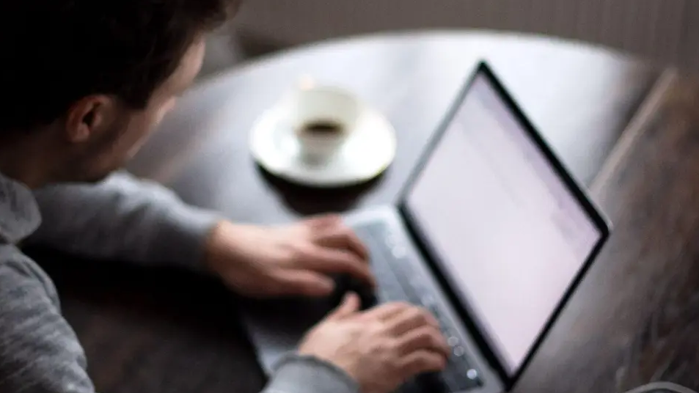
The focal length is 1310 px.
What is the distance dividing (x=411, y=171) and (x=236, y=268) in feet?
0.90

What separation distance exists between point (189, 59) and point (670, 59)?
4.01 feet

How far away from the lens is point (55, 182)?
1.23 meters

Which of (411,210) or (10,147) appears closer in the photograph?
(10,147)

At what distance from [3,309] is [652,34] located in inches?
55.9

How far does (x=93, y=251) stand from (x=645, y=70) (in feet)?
2.39

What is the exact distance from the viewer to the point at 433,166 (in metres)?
1.44

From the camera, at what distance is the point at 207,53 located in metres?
2.51

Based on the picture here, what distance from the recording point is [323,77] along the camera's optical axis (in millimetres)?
1638

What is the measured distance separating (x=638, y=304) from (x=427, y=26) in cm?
116

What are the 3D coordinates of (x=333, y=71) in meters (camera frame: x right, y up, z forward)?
(-0.02, 0.16, 1.65)

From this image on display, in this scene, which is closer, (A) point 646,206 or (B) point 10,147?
(B) point 10,147

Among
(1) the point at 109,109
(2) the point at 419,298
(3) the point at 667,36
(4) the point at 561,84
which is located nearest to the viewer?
(1) the point at 109,109

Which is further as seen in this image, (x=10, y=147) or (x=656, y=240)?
(x=656, y=240)

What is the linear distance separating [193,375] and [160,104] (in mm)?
264

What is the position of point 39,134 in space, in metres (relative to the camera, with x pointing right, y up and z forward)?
(-0.27, 0.05, 1.15)

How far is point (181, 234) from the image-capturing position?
4.49 feet

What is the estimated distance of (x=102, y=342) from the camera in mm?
1284

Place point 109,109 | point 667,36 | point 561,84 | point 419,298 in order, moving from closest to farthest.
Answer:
point 109,109 → point 419,298 → point 561,84 → point 667,36

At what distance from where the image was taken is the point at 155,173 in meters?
1.51

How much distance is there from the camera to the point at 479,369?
50.1 inches

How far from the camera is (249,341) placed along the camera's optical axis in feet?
4.28

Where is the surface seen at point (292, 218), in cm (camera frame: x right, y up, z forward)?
(-6, -2, 146)
